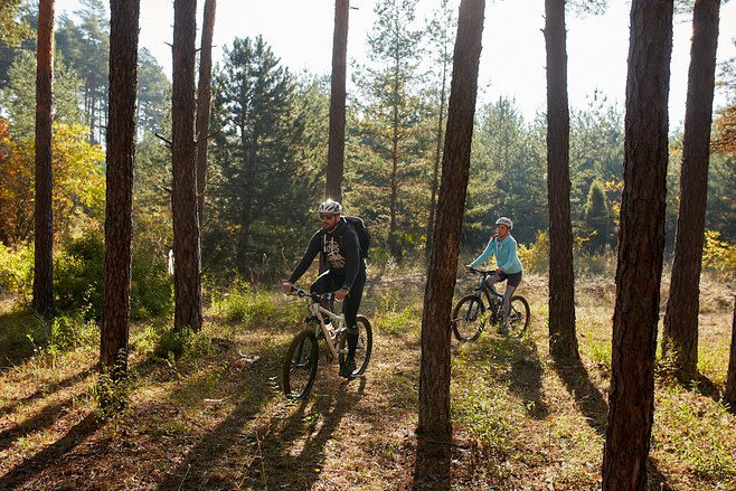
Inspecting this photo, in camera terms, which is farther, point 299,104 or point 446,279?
point 299,104

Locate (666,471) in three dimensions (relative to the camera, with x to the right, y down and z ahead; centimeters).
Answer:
(278, 211, 473)

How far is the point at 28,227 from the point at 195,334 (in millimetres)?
15969

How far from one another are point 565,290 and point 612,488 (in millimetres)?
5647

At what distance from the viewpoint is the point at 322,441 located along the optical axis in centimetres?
535

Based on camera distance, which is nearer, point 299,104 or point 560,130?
point 560,130

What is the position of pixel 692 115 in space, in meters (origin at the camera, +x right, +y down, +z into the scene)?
(4.85, -1.94, 7.55)

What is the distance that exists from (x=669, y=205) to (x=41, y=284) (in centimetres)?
4388

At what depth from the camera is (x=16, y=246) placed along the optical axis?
746 inches

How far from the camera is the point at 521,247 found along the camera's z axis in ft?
76.2

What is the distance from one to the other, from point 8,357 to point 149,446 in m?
4.92

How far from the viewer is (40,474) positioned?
169 inches

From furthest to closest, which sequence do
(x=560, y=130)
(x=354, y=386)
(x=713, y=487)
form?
(x=560, y=130), (x=354, y=386), (x=713, y=487)

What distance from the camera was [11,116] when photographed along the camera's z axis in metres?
35.8

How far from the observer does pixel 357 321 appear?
7.44 m

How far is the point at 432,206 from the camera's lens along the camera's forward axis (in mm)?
24648

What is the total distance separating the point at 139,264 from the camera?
12.0 metres

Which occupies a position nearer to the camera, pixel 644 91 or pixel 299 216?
pixel 644 91

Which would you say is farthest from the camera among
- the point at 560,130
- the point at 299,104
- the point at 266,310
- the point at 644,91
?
the point at 299,104

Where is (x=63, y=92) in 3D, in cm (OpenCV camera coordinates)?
(-2293, -1153, 3666)

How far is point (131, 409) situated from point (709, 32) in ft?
31.1

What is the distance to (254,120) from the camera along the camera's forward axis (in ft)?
70.7

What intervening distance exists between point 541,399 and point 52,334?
8.26 metres
